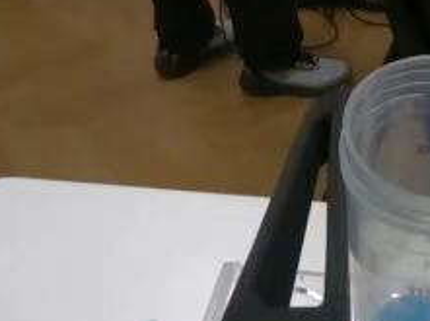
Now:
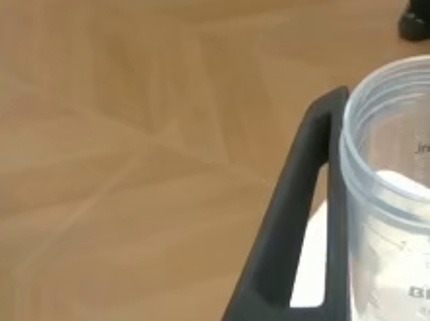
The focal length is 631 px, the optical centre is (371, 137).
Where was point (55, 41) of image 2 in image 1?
out of view
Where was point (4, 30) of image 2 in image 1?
out of view
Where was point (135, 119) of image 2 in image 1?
out of view
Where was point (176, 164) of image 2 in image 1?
out of view
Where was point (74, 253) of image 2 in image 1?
out of view
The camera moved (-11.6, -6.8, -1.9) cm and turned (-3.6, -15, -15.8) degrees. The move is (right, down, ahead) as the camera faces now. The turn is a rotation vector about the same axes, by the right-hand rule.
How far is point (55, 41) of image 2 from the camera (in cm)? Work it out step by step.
Match in image 1: out of view, so can't triangulate
Estimated depth: about 169.8 cm
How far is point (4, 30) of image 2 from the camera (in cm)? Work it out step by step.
Match in image 1: out of view, so can't triangulate
Estimated depth: about 173.6 cm
